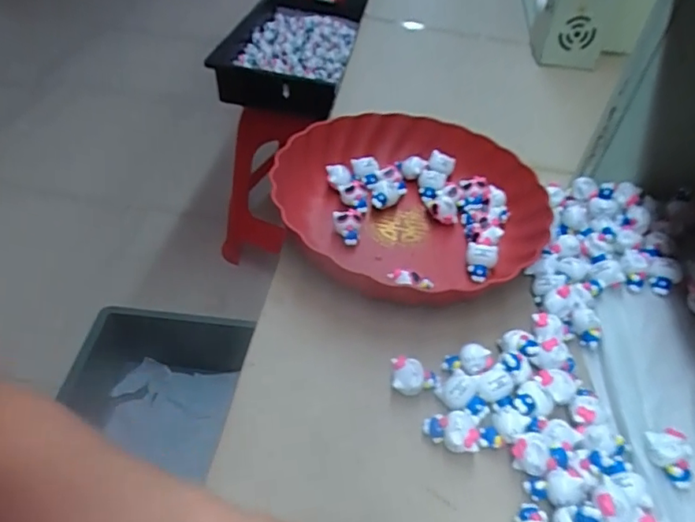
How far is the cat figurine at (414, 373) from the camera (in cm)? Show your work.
Endpoints: (390, 379), (438, 380)
Actual span ≈ 3.3 cm
Span in the image = √((438 - 390)² + (380 - 379)²) = 48 px
Focal length ≈ 550 px
Depth = focal length · actual span / span in the image = 550 · 3.3 / 48 = 37.8 cm
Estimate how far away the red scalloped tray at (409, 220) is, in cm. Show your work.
Endpoints: (270, 181), (551, 226)
Actual span ≈ 26.1 cm
Span in the image = √((551 - 270)² + (226 - 181)²) = 285 px
Depth = focal length · actual span / span in the image = 550 · 26.1 / 285 = 50.4 cm
